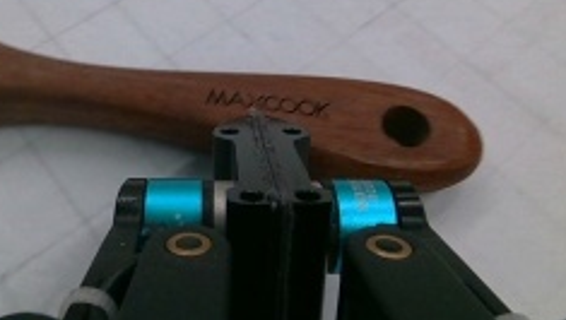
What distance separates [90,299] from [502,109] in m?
0.11

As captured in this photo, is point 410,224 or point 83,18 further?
point 83,18

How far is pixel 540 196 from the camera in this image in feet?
0.42

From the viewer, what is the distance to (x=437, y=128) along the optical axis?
103 mm

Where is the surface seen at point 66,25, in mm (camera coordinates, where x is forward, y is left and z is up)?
(130, 57, 36)

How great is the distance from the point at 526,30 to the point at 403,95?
2.55 inches

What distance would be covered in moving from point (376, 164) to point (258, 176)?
0.03 meters

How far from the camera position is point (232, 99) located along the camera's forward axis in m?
0.10

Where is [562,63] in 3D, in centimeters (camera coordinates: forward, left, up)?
(14.7, -7.2, 2.5)

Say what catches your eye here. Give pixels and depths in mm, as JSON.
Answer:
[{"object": "brown wooden spoon", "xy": [56, 83], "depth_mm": 110}]

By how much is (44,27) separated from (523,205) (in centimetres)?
12.3

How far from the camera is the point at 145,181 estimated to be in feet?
0.27

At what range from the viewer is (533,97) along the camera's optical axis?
0.14 metres

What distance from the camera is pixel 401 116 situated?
0.11m

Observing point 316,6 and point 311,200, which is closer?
point 311,200

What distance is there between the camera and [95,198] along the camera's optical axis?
0.11m

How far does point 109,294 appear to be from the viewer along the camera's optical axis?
0.215 ft

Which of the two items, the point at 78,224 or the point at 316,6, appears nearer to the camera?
the point at 78,224
